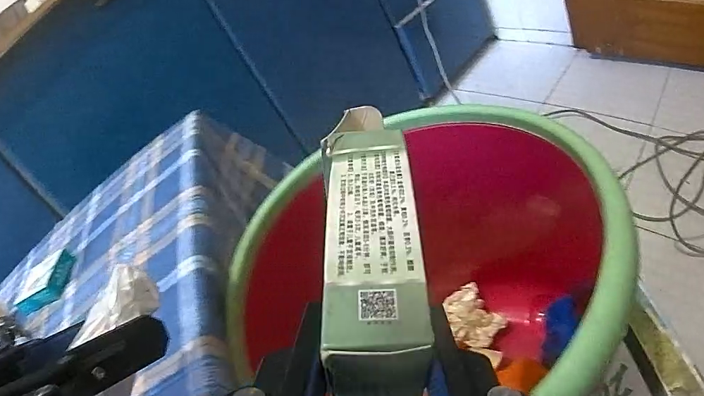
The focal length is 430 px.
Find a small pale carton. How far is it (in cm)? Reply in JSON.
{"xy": [378, 338], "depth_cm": 9.2}
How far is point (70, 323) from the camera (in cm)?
28.1
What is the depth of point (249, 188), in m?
0.463
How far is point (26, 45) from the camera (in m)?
0.500
